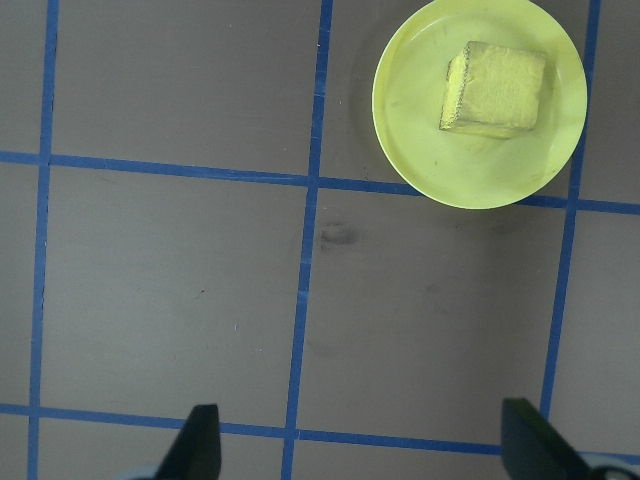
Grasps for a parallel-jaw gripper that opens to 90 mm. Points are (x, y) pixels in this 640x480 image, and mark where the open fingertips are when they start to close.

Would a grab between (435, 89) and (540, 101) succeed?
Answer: Yes

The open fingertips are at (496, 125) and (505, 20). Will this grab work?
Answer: No

